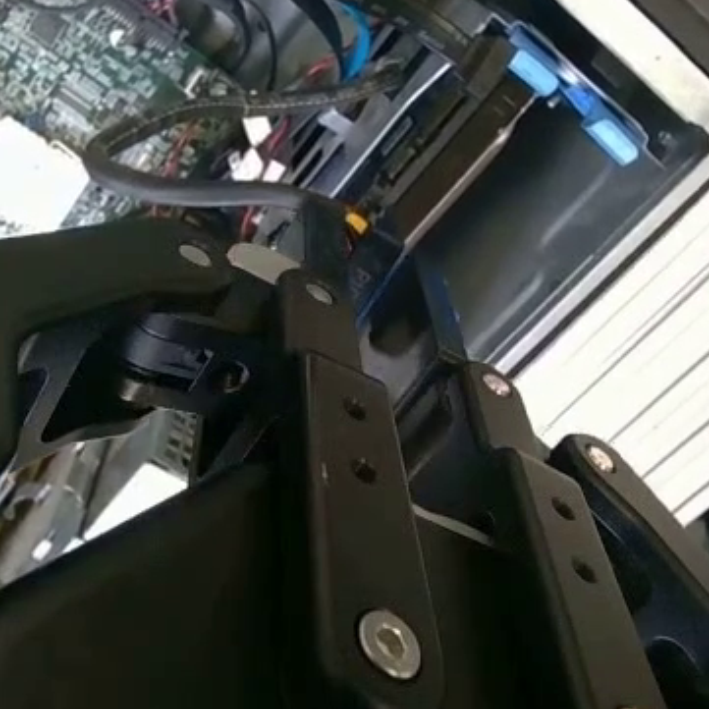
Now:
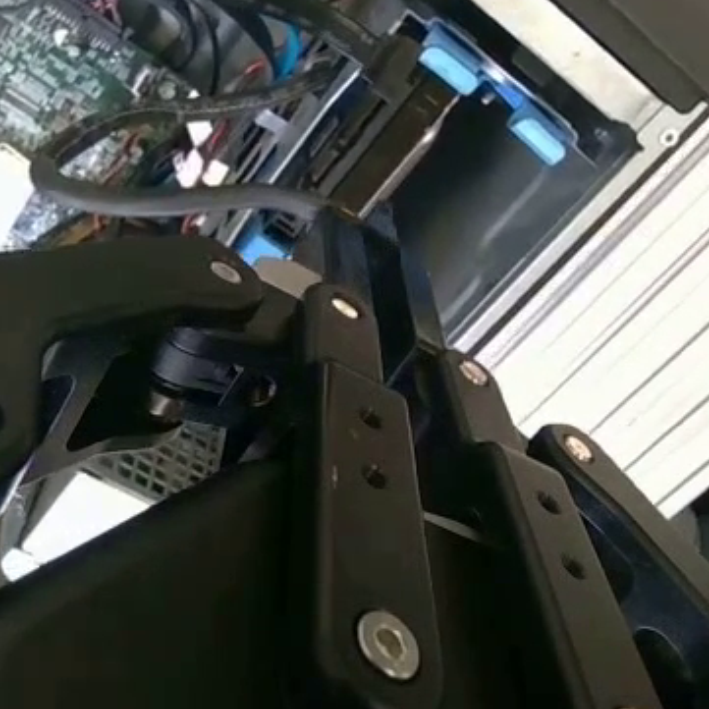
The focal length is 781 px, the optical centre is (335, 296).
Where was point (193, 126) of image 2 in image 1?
[251, 125]
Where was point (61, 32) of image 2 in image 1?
[117, 32]
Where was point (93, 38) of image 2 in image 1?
[149, 38]
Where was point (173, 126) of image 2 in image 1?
[227, 126]
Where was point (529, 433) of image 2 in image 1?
[552, 442]
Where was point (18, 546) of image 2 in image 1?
[79, 536]
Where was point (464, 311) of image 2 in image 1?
[525, 311]
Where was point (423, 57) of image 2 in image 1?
[514, 57]
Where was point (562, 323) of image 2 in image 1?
[593, 326]
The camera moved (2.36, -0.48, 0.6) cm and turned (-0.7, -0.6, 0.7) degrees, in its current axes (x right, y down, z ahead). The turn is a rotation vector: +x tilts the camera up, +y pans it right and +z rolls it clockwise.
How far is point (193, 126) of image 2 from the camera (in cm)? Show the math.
Same point in image 1: (251, 125)
Lens distortion: small
Corrected for the turn = (251, 125) rotated by (0.7, 0.6, -0.7) degrees = (257, 116)
Shift in x = 257 − 193 = 64 px
Pixels from centre = 257 − 335 = -78 px
Depth = (focal length × move right − pixels from centre × move ahead) ÷ shift = (781 × 2.36 − (-78) × 0.6) ÷ 64 = (1843.16 − (-46.8)) ÷ 64 = 1889.96 ÷ 64 = 29.5 cm
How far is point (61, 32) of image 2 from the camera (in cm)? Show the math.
Same point in image 1: (117, 32)
Lens distortion: small
Corrected for the turn = (117, 32) rotated by (0.7, 0.6, -0.7) degrees = (122, 25)
Shift in x = 122 − 61 = 61 px
Pixels from centre = 122 − 335 = -213 px
Depth = (focal length × move right − pixels from centre × move ahead) ÷ shift = (781 × 2.36 − (-213) × 0.6) ÷ 61 = (1843.16 − (-127.8)) ÷ 61 = 1970.96 ÷ 61 = 32.3 cm
